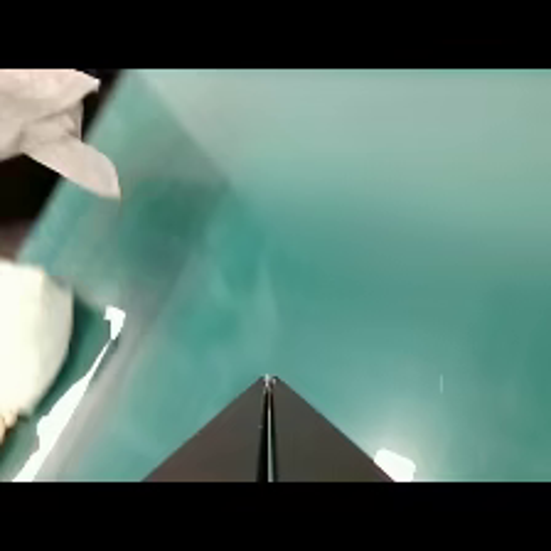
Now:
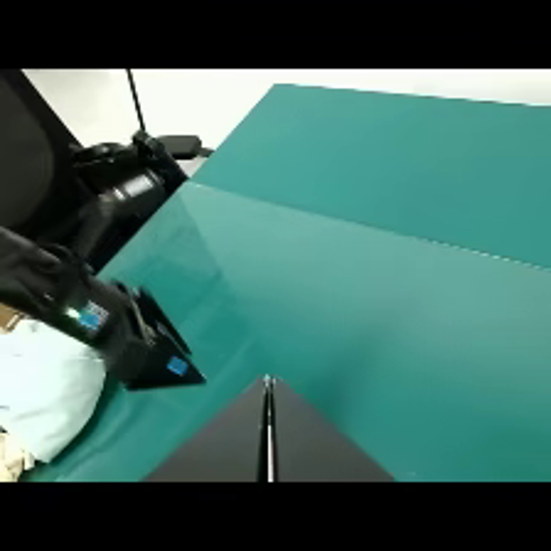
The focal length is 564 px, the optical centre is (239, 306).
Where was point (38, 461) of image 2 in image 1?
[14, 421]
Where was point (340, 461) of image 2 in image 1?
on the gripper
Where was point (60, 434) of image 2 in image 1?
[30, 389]
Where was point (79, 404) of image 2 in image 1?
[45, 355]
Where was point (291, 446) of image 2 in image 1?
on the gripper
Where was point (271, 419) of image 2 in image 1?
on the gripper
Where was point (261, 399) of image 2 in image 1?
on the gripper
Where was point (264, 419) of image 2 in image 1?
on the gripper
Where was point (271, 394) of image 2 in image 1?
on the gripper
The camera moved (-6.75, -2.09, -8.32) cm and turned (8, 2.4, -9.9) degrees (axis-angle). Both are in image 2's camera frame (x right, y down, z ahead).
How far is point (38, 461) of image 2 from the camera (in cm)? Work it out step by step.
Same point in image 1: (14, 421)
Lens distortion: small
Without the rotation = (14, 421) rotated by (-8, -2.4, 9.9) degrees = (-47, 463)
Parallax in x = -47 − 38 = -85 px
Pixels from centre = -47 − 239 = -286 px
Depth = (focal length × move right − pixels from centre × move ahead) / parallax = (564 × (-6.75) − (-286) × (-8.32)) / (-85) = (-3807 − 2379.52) / (-85) = -6186.52 / (-85) = 72.8 cm
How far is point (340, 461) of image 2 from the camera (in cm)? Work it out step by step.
Same point in image 1: it moves with the camera, so can't triangulate
Depth by eye ≈ 11.1 cm
